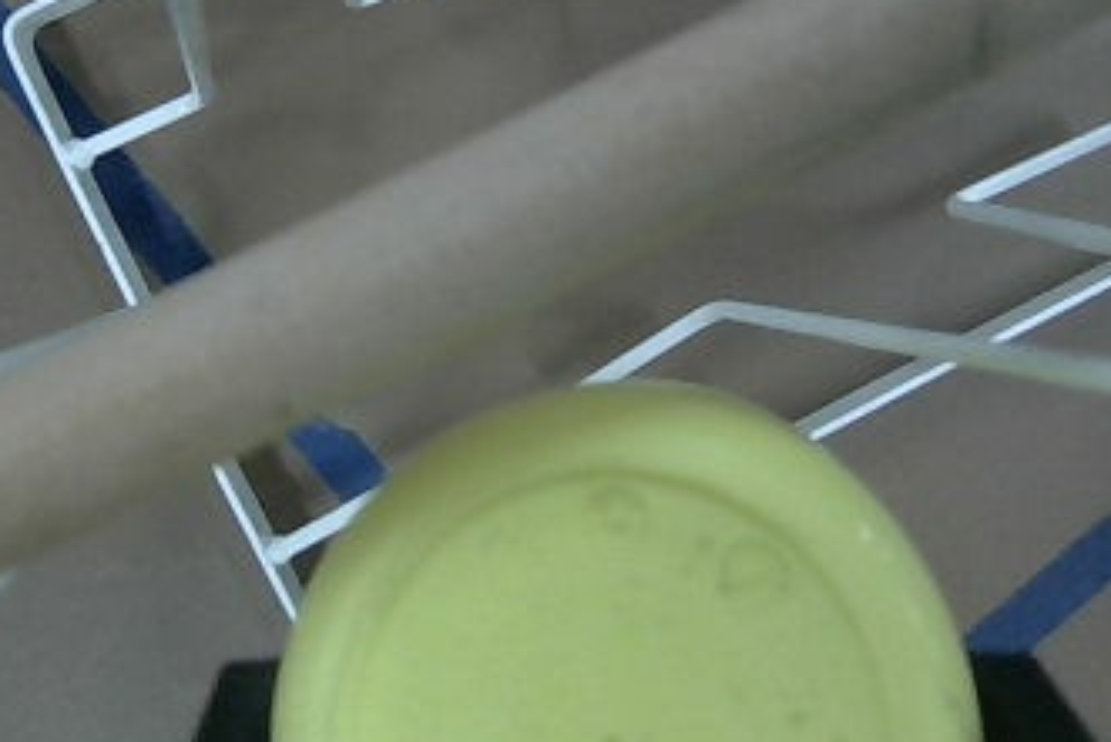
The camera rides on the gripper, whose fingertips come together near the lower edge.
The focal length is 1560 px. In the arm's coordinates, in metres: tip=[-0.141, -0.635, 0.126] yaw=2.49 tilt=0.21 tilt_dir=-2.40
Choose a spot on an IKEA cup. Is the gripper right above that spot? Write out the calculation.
IKEA cup: pixel (625, 689)
Where the gripper would land: (621, 729)
Error right in the picture ≈ -0.003 m
Error up in the picture ≈ 0.012 m
Picture right, in the arm's axes = (cos(yaw), sin(yaw)) = (cos(2.49), sin(2.49)) = (-0.795, 0.606)
Picture up, in the arm's axes = (-sin(yaw), cos(yaw)) = (-0.606, -0.795)
Move = error right × picture right + error up × picture up = -0.003 × (-0.795, 0.606) + 0.012 × (-0.606, -0.795) = (-0.005, -0.011) m
Goal = tip + move = (-0.141, -0.635) + (-0.005, -0.011) = (-0.146, -0.646) m
Distance to move = √((-0.005)² + (-0.011)²) = 0.012 m
Lined up (within 0.02 m)? 0.012 < 0.02, so yes
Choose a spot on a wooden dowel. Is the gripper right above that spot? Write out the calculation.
Wooden dowel: pixel (770, 52)
Where the gripper would land: (621, 729)
Error right in the picture ≈ 0.006 m
Error up in the picture ≈ 0.061 m
Picture right, in the arm's axes = (cos(yaw), sin(yaw)) = (cos(2.49), sin(2.49)) = (-0.795, 0.606)
Picture up, in the arm's axes = (-sin(yaw), cos(yaw)) = (-0.606, -0.795)
Move = error right × picture right + error up × picture up = 0.006 × (-0.795, 0.606) + 0.061 × (-0.606, -0.795) = (-0.042, -0.045) m
Goal = tip + move = (-0.141, -0.635) + (-0.042, -0.045) = (-0.183, -0.680) m
Distance to move = √((-0.042)² + (-0.045)²) = 0.062 m
Lined up (within 0.02 m)? 0.062 ≥ 0.02, so no
